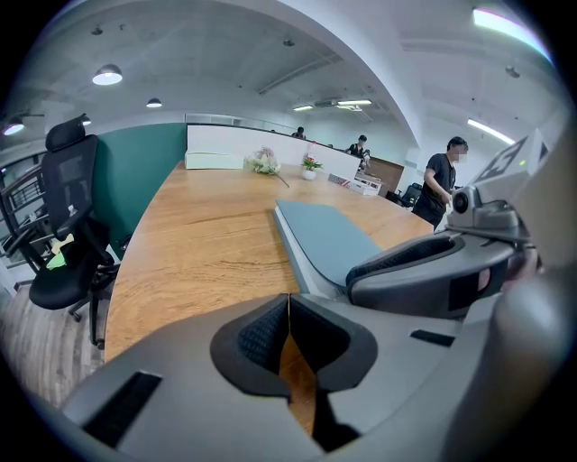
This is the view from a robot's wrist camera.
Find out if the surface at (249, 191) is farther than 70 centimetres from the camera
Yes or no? No
